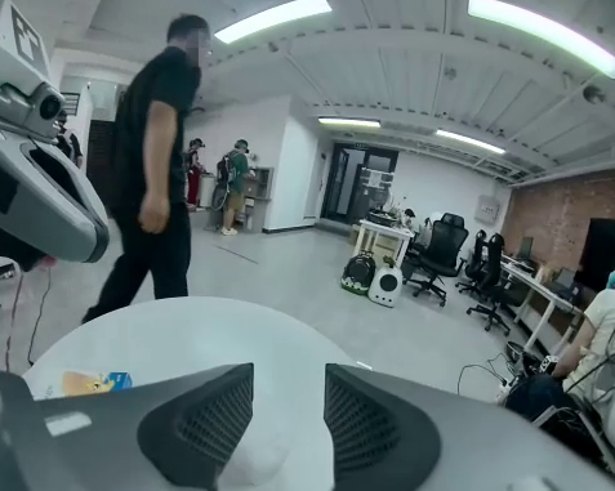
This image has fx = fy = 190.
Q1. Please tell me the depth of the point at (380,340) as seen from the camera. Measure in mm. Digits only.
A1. 1335

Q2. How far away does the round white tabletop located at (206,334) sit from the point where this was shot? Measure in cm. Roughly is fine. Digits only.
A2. 30

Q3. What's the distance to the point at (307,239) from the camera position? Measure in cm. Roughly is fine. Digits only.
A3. 403

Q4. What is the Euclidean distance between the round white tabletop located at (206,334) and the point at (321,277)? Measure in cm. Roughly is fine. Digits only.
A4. 200

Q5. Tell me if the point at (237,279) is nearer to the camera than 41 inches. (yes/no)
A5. no

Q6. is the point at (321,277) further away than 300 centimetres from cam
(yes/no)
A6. no

